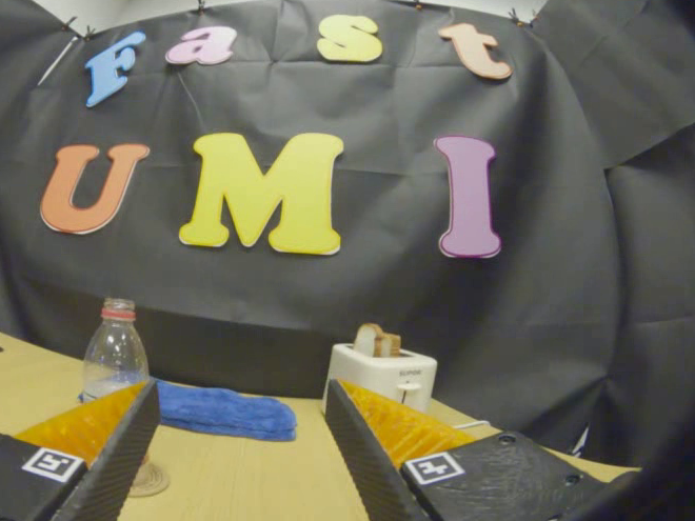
Let me know the depth of the coaster located at x=150, y=479.
(A) 6cm
(B) 3cm
(C) 13cm
(D) 24cm
D
What's the camera's distance to pixel x=79, y=396?
(A) 57cm
(B) 83cm
(C) 40cm
C
How far away from the viewer does pixel x=511, y=180 sit?
(A) 127cm
(B) 215cm
(C) 75cm
(D) 365cm
C
Length of the straight line joining pixel x=386, y=466 and the coaster located at x=150, y=479?
(A) 33cm
(B) 17cm
A
Tell me: pixel x=428, y=55 or pixel x=437, y=284, which is nearer the camera?
(A) pixel x=428, y=55
(B) pixel x=437, y=284
B
Estimate the camera's range to pixel x=496, y=146.
(A) 49cm
(B) 76cm
(C) 31cm
(D) 119cm
B
Where along the depth axis is pixel x=386, y=466, counting from the camera?
(A) 8cm
(B) 4cm
A
I want to know how far pixel x=4, y=355 is from the camera.
(A) 8cm
(B) 41cm
(C) 14cm
(D) 24cm
B
